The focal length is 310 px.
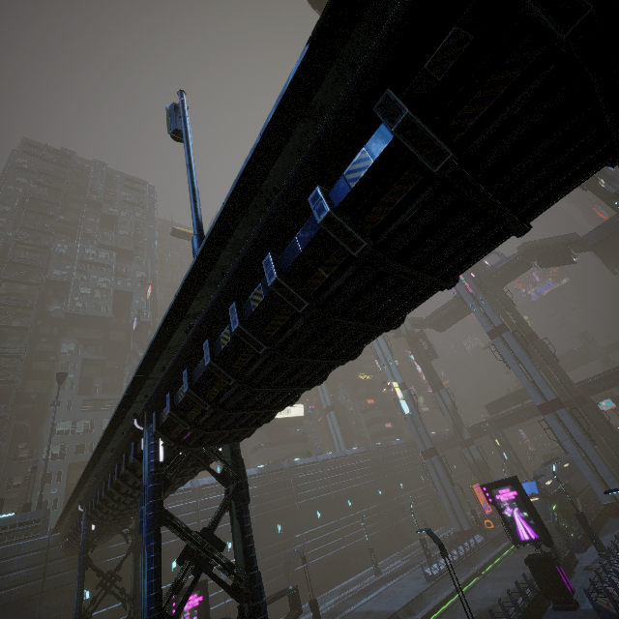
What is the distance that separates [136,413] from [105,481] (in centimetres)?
548

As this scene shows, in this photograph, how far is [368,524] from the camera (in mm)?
42812

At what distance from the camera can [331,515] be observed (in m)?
40.5

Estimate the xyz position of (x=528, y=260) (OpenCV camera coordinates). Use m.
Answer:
(34.15, -7.61, 48.25)

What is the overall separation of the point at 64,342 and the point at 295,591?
46659mm

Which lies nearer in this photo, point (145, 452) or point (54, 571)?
point (145, 452)

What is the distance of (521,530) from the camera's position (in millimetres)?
17922

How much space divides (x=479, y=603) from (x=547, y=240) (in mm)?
43323

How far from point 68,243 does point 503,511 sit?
68276 millimetres

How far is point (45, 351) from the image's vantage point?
45.0m

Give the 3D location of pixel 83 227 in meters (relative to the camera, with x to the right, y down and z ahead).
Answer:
(-44.53, -16.12, 61.03)

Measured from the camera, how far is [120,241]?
62.4 meters

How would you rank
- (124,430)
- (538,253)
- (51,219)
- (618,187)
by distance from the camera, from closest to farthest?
1. (124,430)
2. (618,187)
3. (538,253)
4. (51,219)

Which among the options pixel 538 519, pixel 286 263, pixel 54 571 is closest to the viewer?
pixel 286 263

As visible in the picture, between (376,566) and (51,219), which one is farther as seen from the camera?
(51,219)

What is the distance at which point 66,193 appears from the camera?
203 ft

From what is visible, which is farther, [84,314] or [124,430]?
[84,314]

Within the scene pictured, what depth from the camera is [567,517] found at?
2698 cm

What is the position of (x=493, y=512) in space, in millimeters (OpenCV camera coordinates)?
(23645, 26003, 39719)

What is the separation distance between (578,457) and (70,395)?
199ft

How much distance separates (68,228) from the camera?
58.8 meters

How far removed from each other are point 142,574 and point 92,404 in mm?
46841

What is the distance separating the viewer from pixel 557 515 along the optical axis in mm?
25516
